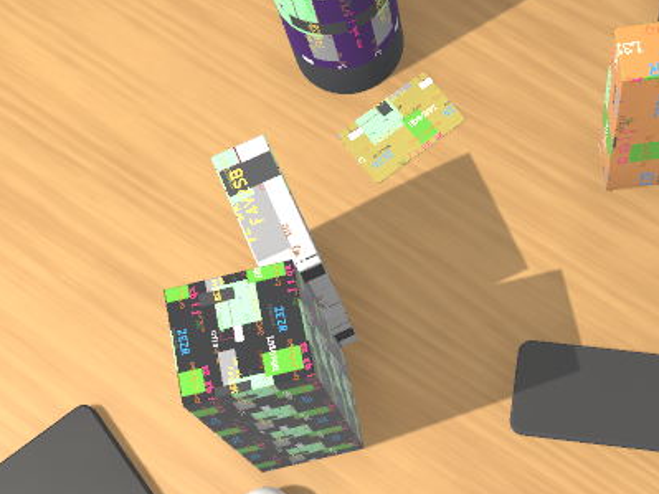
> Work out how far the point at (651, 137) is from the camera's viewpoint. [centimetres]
83.3
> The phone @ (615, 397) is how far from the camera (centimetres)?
85.2
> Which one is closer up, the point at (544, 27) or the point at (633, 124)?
point at (633, 124)
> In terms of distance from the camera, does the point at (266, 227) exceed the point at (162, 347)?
No
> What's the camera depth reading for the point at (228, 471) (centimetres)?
88.5
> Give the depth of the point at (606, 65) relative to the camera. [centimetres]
95.1
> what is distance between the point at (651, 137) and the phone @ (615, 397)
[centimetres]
18.3
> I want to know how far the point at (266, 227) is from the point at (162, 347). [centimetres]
20.9
